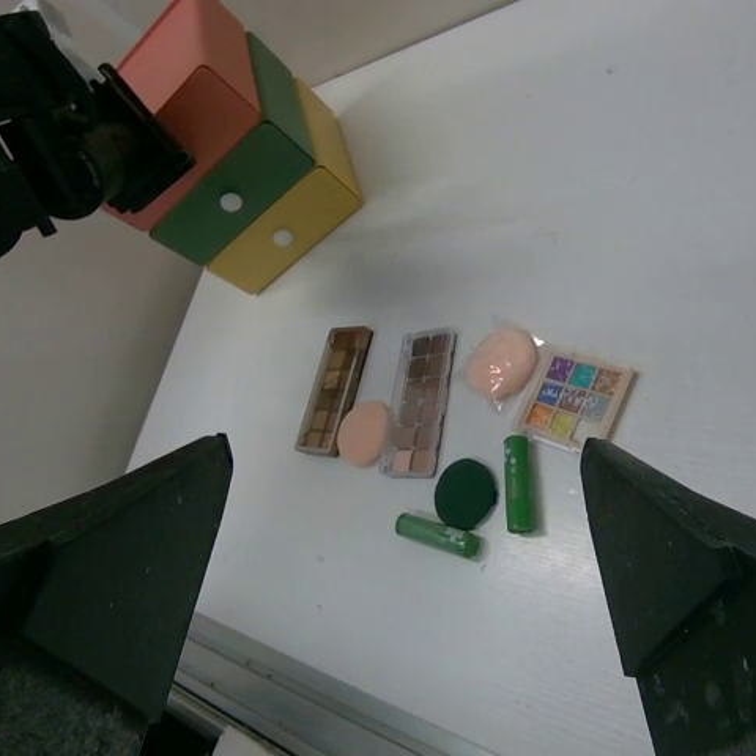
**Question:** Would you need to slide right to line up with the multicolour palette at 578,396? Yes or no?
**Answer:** yes

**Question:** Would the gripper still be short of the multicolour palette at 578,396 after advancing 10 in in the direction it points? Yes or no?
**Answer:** no

